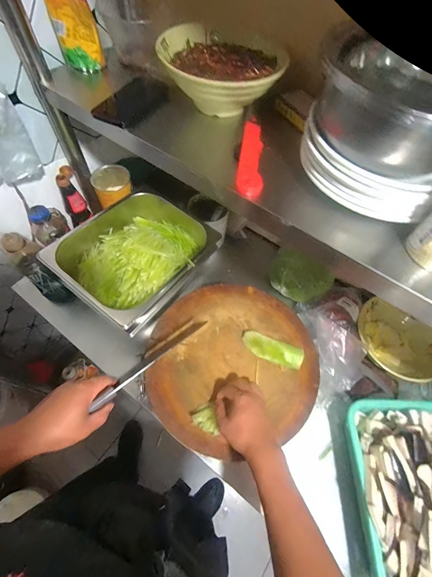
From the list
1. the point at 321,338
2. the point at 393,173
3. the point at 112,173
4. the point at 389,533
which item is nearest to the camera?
the point at 393,173

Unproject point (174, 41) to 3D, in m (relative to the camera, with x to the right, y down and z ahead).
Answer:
(-0.070, -0.419, 0.452)

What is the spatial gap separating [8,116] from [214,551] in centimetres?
89.1

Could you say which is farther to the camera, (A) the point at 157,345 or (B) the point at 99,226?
(B) the point at 99,226

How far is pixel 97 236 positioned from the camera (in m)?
0.673

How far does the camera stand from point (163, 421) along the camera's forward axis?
0.511 m

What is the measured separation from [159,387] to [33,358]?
91.9cm

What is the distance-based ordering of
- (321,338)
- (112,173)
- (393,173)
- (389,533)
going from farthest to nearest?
(112,173) > (321,338) > (389,533) > (393,173)

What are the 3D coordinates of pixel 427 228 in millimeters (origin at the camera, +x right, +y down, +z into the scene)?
(249, -70, 315)

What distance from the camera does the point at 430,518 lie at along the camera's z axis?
1.361ft

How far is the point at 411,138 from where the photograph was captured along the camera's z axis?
30.2cm

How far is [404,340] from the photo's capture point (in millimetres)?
666

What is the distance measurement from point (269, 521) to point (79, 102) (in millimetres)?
838

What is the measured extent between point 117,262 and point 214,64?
41.4 cm

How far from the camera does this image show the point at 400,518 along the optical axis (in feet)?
1.453

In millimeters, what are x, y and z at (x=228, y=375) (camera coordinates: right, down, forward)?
(27, 185, 569)

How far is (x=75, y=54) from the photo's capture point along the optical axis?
501mm

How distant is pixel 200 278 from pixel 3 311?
0.738 m

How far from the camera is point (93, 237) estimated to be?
2.194 ft

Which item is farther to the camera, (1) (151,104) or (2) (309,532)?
(1) (151,104)

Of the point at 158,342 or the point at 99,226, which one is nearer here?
the point at 158,342

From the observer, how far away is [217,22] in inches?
27.89

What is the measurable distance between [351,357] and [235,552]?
1.043 metres
